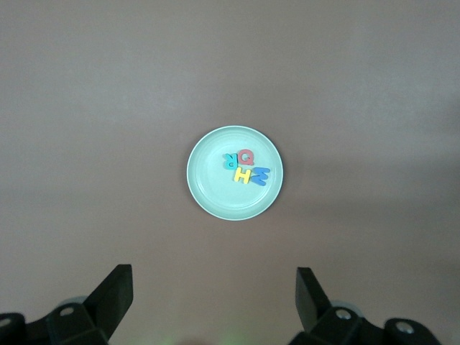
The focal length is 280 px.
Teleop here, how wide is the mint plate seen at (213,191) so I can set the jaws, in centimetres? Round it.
Approximately 20 centimetres.

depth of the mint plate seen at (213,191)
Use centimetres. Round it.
Maybe 61 centimetres.

